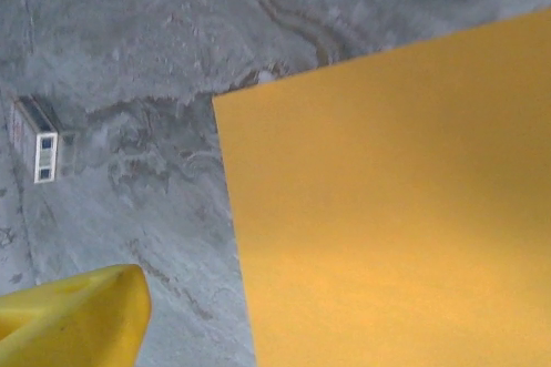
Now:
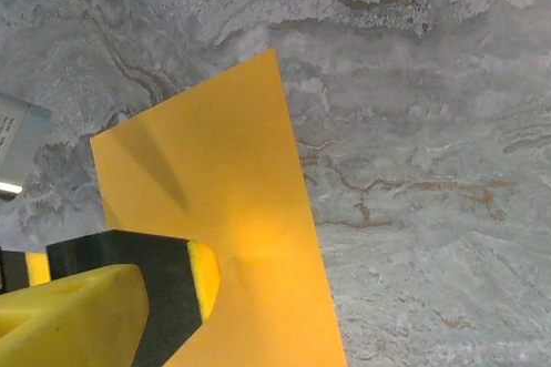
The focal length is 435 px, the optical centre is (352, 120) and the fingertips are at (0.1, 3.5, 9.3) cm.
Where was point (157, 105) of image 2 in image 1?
[328, 67]
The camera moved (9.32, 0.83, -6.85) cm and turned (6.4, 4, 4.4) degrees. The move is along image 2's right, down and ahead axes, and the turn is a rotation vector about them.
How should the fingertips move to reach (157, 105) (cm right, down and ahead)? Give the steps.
Same point in image 1: (328, 67)
Lens distortion: small
Without the rotation = (328, 67) rotated by (-6.4, -4, -4.4) degrees = (296, 119)
Parallax in x = 296 − 157 = 139 px
Pixels from centre = 296 − 352 = -56 px
Depth = (focal length × move right − pixels from centre × move ahead) ÷ parallax = (435 × 9.32 − (-56) × (-6.85)) ÷ 139 = (4054.2 − 383.6) ÷ 139 = 3670.6 ÷ 139 = 26.4 cm
Right of the camera = (x − centre x) × depth ÷ focal length = (157 − 352) × 26.4 ÷ 435 = -11.8 cm
Down from the camera = (y − centre y) × depth ÷ focal length = (105 − 120) × 26.4 ÷ 435 = -0.9 cm
Offset = (right, down, depth) − fingertips = (-11.8, -0.9, 26.4) − (0.1, 3.5, 9.3) = (-11.9, -4.4, 17.1) cm
Between the fingers? no
